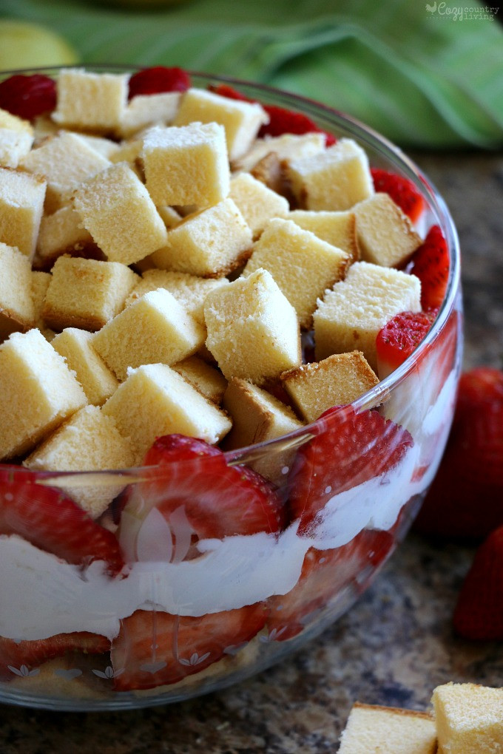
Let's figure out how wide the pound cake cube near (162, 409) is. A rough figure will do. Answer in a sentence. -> A gripper closing on the pound cake cube near (162, 409) needs an opening of about 3 cm.
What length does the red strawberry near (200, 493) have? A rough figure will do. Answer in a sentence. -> Based on the photo, the length of the red strawberry near (200, 493) is estimated at 4 cm.
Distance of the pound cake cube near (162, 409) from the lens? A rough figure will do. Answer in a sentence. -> In this image, the depth of the pound cake cube near (162, 409) is roughly 35 cm.
